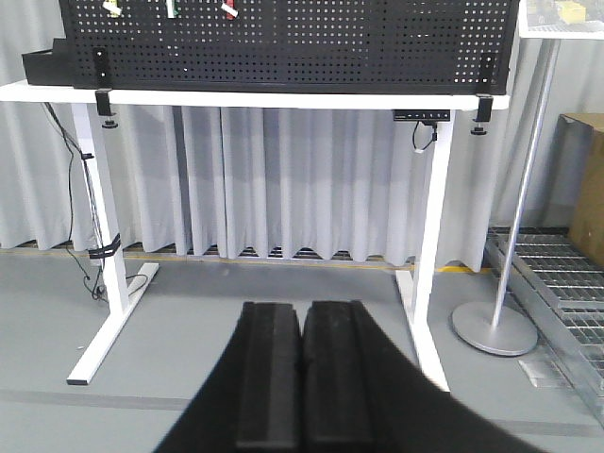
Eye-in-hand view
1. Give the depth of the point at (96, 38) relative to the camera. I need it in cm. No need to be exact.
105cm
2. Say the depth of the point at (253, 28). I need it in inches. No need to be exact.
41in
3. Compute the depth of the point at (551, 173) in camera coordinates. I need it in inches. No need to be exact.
79in
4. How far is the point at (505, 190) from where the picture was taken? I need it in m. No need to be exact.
2.03m
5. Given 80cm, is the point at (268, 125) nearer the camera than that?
no
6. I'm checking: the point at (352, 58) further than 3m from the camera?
no
